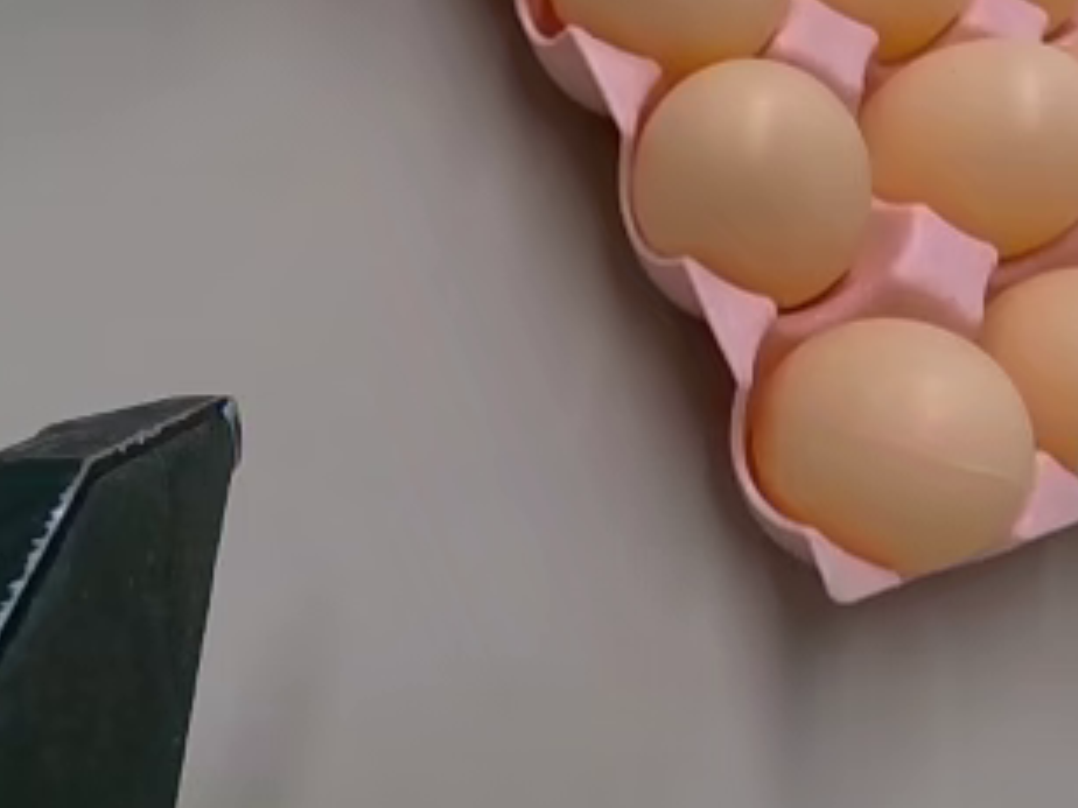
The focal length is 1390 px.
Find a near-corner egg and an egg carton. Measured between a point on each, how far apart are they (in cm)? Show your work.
Near-corner egg: pixel (750, 173), depth: about 21.3 cm
Egg carton: pixel (922, 271), depth: about 22.4 cm
Difference in the image plane: about 3.3 cm
Depth difference = 22.4 - 21.3 = 1.1 cm
Total distance = sqrt(difference in the image plane^2 + depth difference^2) = sqrt(3.3^2 + 1.1^2) = 3.5 cm
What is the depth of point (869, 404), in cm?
20.0
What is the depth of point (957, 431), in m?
0.20
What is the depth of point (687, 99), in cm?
21.9
